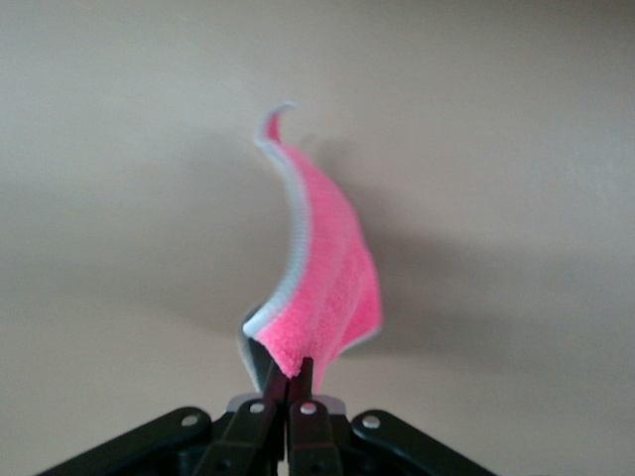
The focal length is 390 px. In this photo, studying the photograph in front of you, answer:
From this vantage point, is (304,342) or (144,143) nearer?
(304,342)

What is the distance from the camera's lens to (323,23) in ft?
1.143

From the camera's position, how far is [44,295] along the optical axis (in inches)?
16.22

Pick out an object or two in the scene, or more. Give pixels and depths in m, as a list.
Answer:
- pink towel (322, 258): 0.194 m

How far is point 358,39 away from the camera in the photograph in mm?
349

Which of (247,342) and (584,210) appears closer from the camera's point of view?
(247,342)

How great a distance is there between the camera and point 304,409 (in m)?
0.117

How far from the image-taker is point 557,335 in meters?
0.382

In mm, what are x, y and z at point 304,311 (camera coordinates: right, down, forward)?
(-7, 31, 166)

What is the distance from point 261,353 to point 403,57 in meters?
0.299

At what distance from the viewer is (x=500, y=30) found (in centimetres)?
34.0

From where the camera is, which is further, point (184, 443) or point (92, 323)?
point (92, 323)

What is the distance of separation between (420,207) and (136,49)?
311 mm

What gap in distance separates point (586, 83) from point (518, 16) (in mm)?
87

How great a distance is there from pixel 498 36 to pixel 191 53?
0.925 ft

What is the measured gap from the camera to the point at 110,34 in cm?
36.3

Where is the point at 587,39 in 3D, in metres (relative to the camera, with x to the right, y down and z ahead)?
(0.237, -0.177, 0.337)

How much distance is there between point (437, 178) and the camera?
365 millimetres
